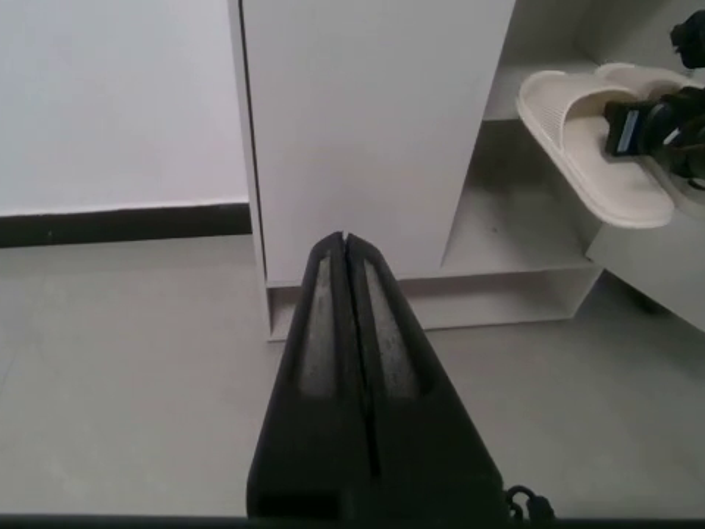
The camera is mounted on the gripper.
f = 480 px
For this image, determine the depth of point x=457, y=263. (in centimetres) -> 65.1 cm.
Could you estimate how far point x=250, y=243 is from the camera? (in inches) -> I'd say 32.1 in.
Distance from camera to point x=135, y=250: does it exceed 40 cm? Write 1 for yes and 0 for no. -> 1
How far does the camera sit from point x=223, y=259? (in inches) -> Its depth is about 30.9 in.
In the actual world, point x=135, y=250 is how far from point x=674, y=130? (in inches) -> I get 28.9 in.
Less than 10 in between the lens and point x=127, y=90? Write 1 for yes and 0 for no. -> 0
